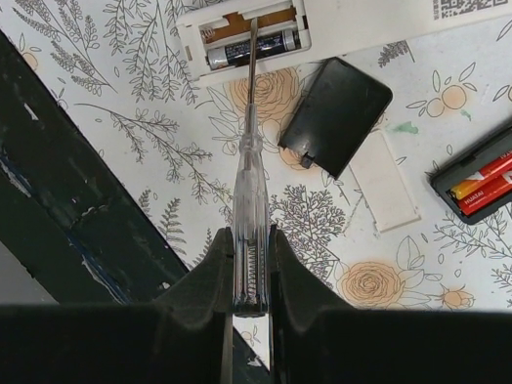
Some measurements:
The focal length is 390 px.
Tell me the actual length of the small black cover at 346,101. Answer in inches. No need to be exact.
2 inches

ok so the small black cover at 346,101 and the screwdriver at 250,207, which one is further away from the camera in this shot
the small black cover

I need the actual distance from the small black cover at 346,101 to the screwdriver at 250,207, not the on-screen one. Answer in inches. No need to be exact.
4 inches

